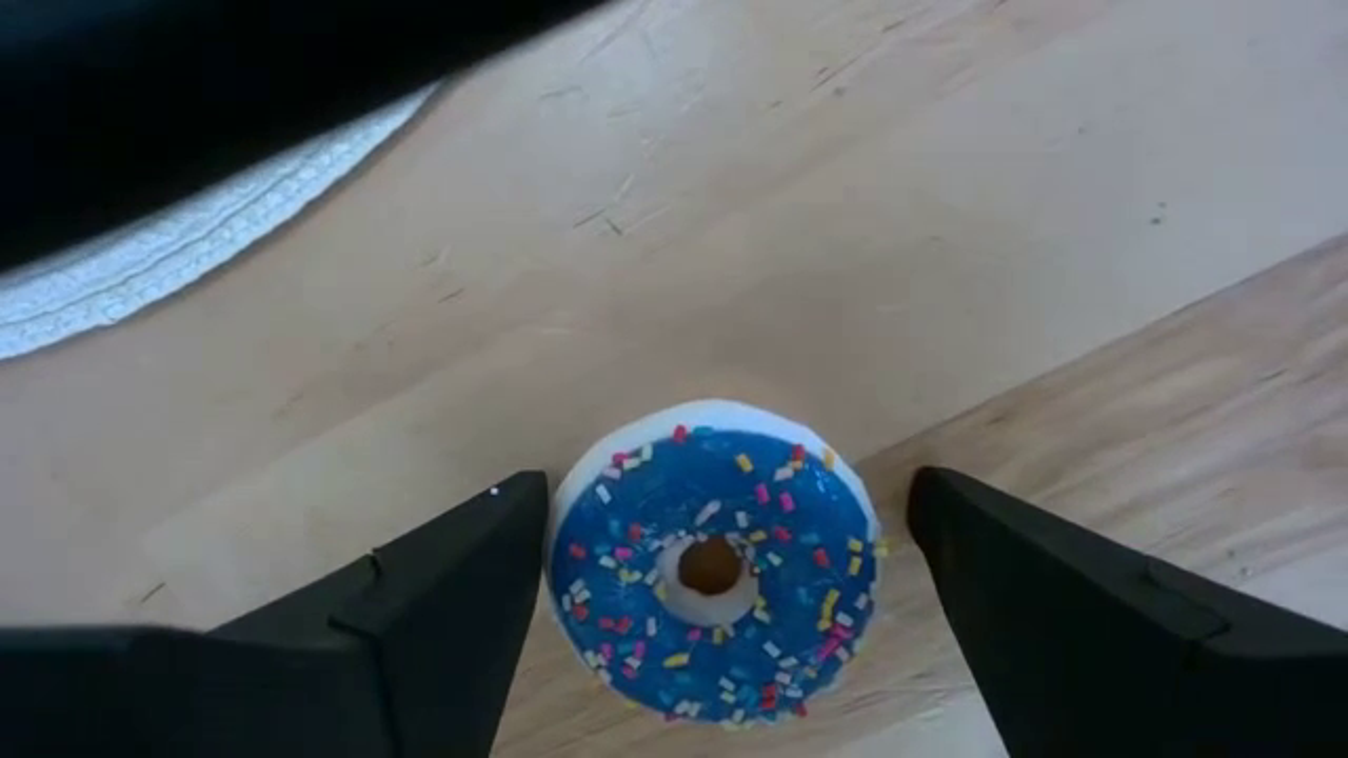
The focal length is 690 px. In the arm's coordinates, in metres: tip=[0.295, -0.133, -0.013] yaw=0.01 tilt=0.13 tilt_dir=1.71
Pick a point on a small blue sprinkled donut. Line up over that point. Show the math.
Small blue sprinkled donut: pixel (712, 550)
Spot straight below the gripper: (742, 505)
Gap right in the image: about -0.005 m
Gap up in the image: about -0.003 m
Image right, in the arm's axes = (cos(yaw), sin(yaw)) = (cos(0.01), sin(0.01)) = (1.000, 0.010)
Image up, in the arm's axes = (-sin(yaw), cos(yaw)) = (-0.010, 1.000)
Move = gap right * image right + gap up * image up = -0.005 * (1.000, 0.010) + (-0.003) * (-0.010, 1.000) = (-0.005, -0.003) m
New position = tip + move = (0.295, -0.133) + (-0.005, -0.003) = (0.290, -0.136) m
Length of the move = sqrt((-0.005)^2 + (-0.003)^2) = 0.006 m
Lined up to begin with (within 0.02 m)? 0.006 < 0.02, so yes
